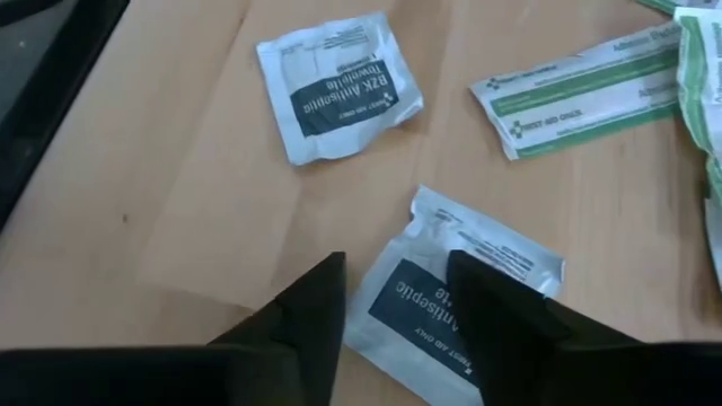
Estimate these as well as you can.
State the up/down offset of the green-and-white strip packet at (x=701, y=21) from the gripper's pointing line in the tool frame. I'd say 7 centimetres up.
Would a move to the left bring the gripper in line with the green-and-white strip packet at (x=701, y=21)? (yes/no) no
How far away from the viewer does the green-and-white strip packet at (x=701, y=21) sit? The green-and-white strip packet at (x=701, y=21) sits about 11 centimetres away.
